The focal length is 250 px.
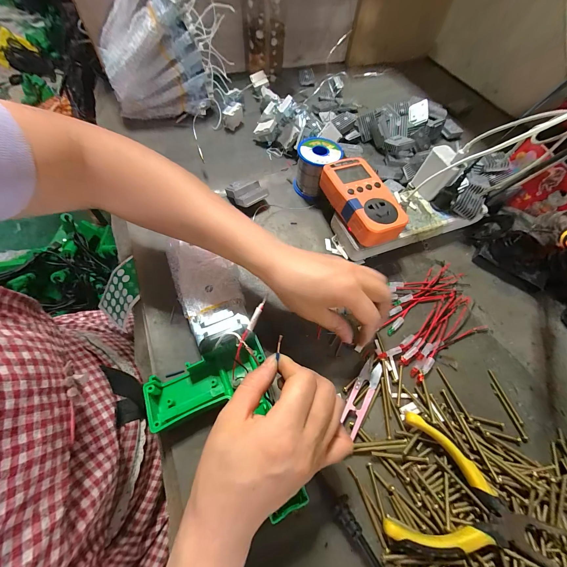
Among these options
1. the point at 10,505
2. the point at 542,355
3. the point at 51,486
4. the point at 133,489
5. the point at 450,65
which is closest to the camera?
the point at 10,505

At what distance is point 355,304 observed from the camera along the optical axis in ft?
0.734

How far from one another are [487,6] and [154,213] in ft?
2.738

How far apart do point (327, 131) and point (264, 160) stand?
11.8 cm

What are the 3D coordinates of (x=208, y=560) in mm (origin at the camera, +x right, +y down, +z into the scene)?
(-43, 161, 148)

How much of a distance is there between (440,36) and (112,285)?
932 mm

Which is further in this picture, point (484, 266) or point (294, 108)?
point (294, 108)

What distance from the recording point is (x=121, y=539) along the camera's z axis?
0.268 metres

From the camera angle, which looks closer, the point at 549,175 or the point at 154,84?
the point at 549,175

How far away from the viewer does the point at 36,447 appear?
15.6 centimetres

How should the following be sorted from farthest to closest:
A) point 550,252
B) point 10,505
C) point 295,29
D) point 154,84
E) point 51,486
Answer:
1. point 295,29
2. point 154,84
3. point 550,252
4. point 51,486
5. point 10,505

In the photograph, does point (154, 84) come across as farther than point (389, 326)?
Yes

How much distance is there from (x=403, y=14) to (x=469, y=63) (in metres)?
0.202

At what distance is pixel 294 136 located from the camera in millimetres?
430

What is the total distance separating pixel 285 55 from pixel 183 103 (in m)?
0.284

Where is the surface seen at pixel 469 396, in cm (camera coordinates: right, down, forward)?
(20.4, 12.4, 27.9)

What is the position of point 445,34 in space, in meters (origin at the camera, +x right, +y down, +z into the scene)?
(0.402, -0.620, 0.634)

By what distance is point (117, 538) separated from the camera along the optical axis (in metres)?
0.267

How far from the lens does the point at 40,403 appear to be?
0.165 meters

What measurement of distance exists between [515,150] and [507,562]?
1.662 ft

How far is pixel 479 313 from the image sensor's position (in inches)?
12.98

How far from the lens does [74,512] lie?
184 mm

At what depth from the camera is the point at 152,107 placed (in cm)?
45.4
